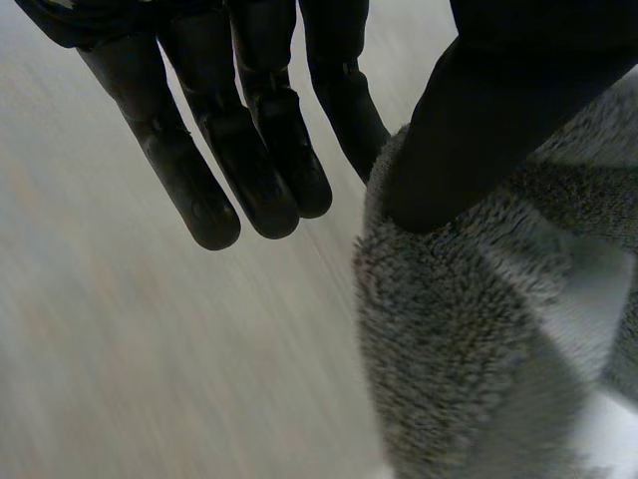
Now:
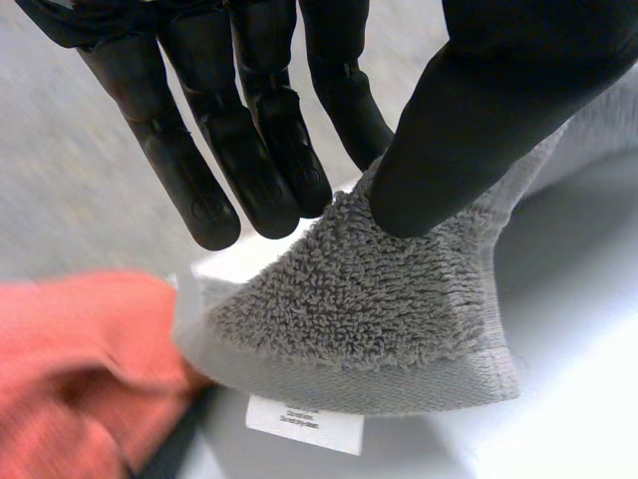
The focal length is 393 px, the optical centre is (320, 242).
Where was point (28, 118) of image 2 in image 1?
[150, 373]
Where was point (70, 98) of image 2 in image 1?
[187, 348]
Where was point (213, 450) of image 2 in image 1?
out of view
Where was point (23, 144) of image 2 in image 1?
[142, 399]
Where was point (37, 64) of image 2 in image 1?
[163, 321]
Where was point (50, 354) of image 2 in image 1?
out of view
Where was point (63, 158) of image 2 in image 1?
[176, 409]
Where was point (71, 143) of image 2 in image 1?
[184, 392]
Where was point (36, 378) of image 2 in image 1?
out of view
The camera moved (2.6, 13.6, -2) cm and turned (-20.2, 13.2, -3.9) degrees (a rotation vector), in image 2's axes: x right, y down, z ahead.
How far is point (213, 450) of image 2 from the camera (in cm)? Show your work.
Match in image 1: out of view, so can't triangulate
Estimated depth ≈ 23.0 cm
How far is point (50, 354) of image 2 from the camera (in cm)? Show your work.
Match in image 1: out of view, so can't triangulate
Estimated depth ≈ 20.7 cm
